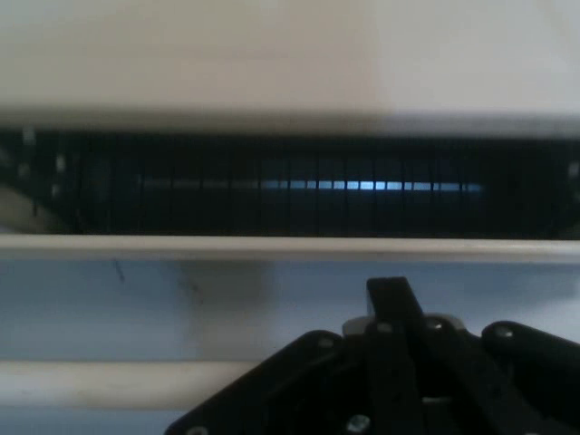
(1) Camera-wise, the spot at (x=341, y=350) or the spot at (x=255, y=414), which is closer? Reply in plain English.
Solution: The spot at (x=255, y=414), I think.
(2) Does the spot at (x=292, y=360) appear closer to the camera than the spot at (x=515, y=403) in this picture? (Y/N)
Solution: N
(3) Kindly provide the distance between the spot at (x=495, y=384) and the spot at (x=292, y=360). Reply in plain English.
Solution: Roughly 4 centimeters.
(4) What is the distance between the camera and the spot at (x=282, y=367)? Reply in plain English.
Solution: The depth is 12 centimeters.
